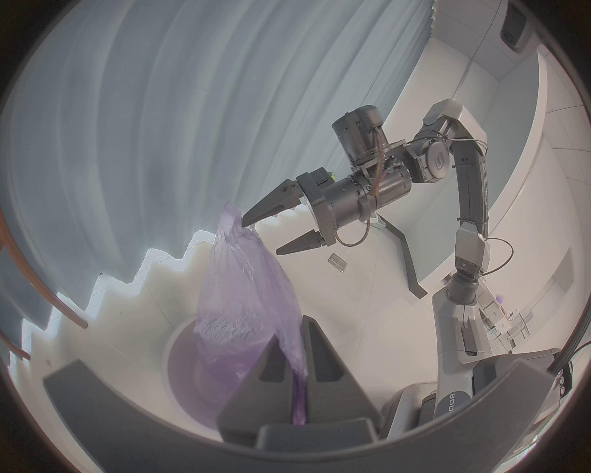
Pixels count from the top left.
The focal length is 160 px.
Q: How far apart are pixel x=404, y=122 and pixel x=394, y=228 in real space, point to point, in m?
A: 1.358m
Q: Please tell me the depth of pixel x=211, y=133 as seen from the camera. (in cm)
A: 41.1cm
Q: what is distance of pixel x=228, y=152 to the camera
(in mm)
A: 474mm
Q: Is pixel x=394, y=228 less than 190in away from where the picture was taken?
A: yes
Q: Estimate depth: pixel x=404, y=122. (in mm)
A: 1404mm
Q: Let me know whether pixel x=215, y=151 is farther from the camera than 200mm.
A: yes
